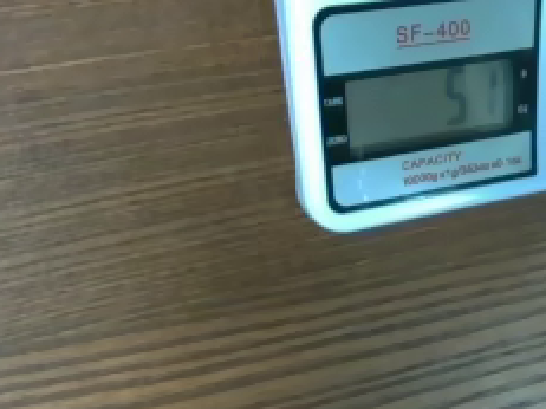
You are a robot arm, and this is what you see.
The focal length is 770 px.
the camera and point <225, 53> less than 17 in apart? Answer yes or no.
Yes.
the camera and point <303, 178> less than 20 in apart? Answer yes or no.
Yes.
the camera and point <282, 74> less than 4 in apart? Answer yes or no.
No.
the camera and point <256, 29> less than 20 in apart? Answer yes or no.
Yes.
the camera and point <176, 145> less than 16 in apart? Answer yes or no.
Yes.
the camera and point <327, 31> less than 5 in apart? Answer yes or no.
No.
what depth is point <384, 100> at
About 8.2 in.
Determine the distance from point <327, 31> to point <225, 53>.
Approximately 1.2 in.
